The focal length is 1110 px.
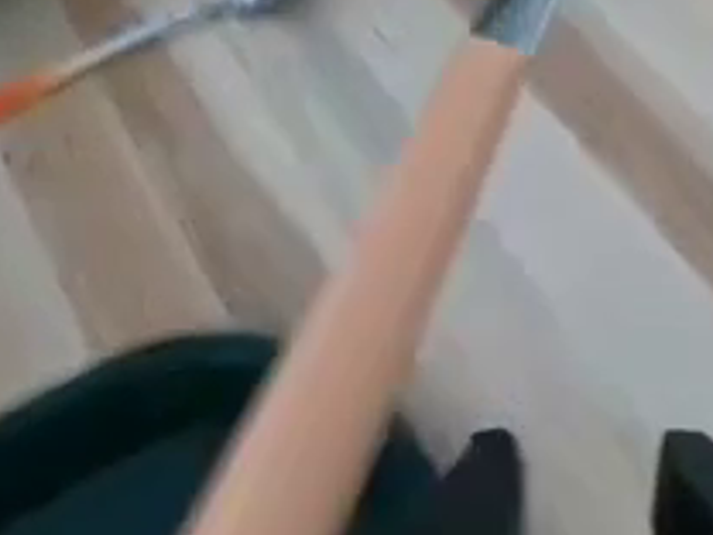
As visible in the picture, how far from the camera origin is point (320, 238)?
1.260ft

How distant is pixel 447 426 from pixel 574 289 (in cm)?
6.2

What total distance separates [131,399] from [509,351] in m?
0.114

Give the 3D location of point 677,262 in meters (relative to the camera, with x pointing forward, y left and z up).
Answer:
(0.350, -0.104, 0.002)

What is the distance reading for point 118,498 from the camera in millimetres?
332

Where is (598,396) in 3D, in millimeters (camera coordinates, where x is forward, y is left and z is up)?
(326, -73, -39)

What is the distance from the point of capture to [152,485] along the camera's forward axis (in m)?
0.333

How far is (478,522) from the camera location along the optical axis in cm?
8.5

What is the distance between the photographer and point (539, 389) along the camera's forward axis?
1.088 feet

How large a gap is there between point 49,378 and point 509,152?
17.1cm

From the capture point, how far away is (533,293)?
1.158 ft

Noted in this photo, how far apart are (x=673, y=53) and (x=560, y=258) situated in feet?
0.340

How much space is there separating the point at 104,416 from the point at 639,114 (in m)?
0.208

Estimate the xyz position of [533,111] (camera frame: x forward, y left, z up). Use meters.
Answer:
(0.401, -0.065, 0.056)

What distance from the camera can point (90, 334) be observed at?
0.376 meters

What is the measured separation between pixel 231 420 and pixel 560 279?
11.2 centimetres

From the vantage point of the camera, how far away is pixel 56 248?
0.403m

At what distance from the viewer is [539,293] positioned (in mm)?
353
